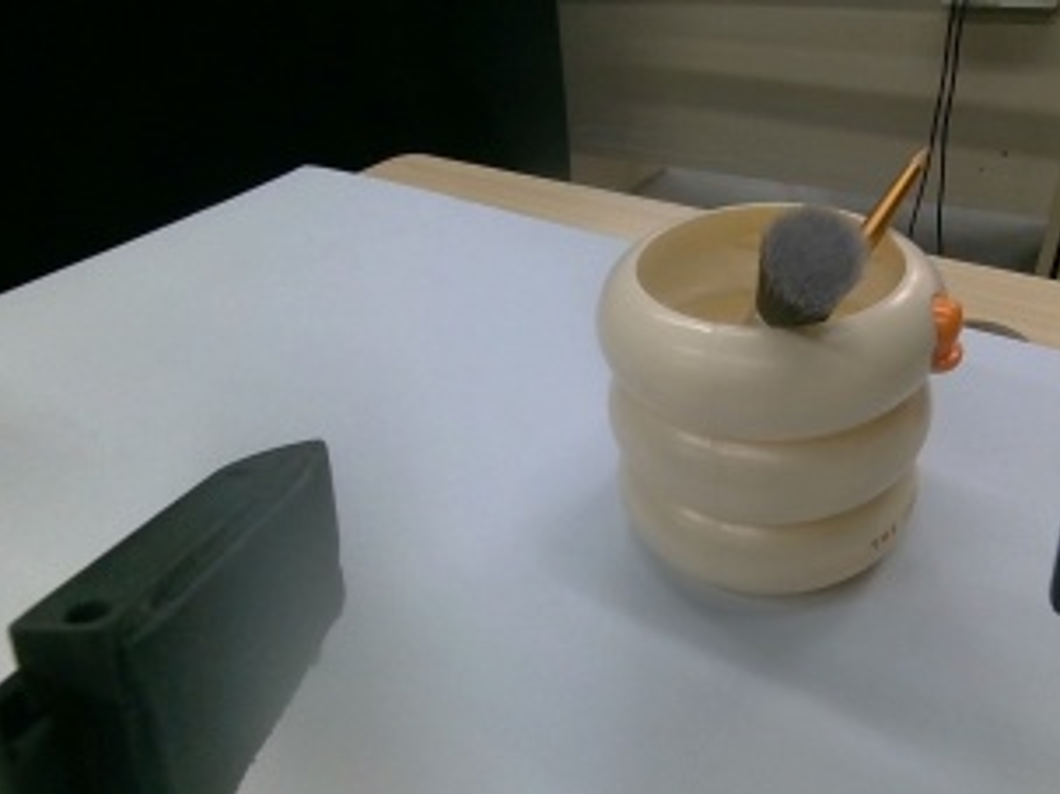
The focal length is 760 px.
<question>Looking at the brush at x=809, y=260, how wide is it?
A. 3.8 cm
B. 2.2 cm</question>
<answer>B.</answer>
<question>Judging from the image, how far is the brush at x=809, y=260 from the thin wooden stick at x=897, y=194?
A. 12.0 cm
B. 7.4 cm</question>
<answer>B.</answer>
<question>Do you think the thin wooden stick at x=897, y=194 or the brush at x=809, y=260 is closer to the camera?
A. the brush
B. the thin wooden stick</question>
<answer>A.</answer>
